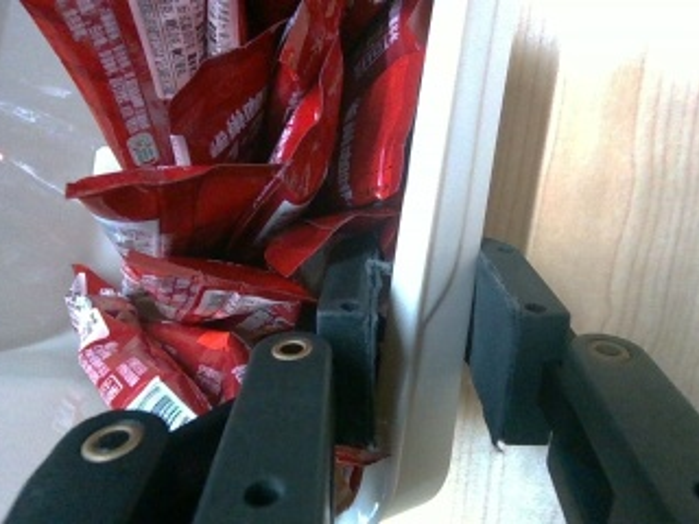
the surface at (278, 383) or the surface at (499, 201) nearer camera = The surface at (278, 383).
the surface at (416, 422) observed depth = 3.2 inches.
the surface at (70, 127) depth = 6.4 inches.
closest between the surface at (638, 339) and the surface at (551, 359) = The surface at (551, 359).
the surface at (507, 385) range from camera = 2.8 inches.
the surface at (507, 385) / the surface at (638, 339) distance = 1.9 inches.
